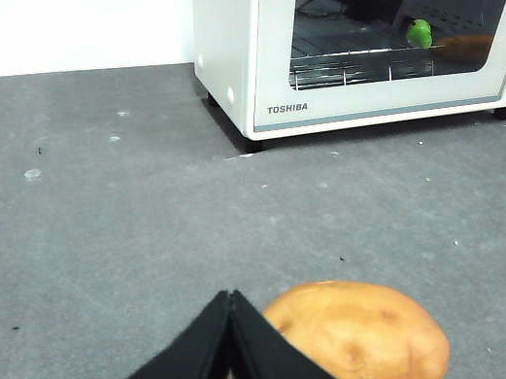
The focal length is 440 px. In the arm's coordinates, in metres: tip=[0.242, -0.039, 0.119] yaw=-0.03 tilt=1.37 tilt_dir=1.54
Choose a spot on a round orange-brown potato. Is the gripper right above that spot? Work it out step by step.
Round orange-brown potato: pixel (364, 332)
Spot straight below the gripper: below the image
Gap right in the image ≈ 0.056 m
Gap up in the image ≈ 0.043 m
Image right, in the arm's axes = (cos(yaw), sin(yaw)) = (cos(-0.03), sin(-0.03)) = (1.000, -0.030)
Image up, in the arm's axes = (-sin(yaw), cos(yaw)) = (0.030, 1.000)
Move = gap right · image right + gap up · image up = 0.056 · (1.000, -0.030) + 0.043 · (0.030, 1.000) = (0.057, 0.041) m
Goal = tip + move = (0.242, -0.039) + (0.057, 0.041) = (0.299, 0.002) m
Length of the move = √(0.057² + 0.041²) = 0.070 m
Lined up (within 0.02 m)? 0.070 ≥ 0.02, so no
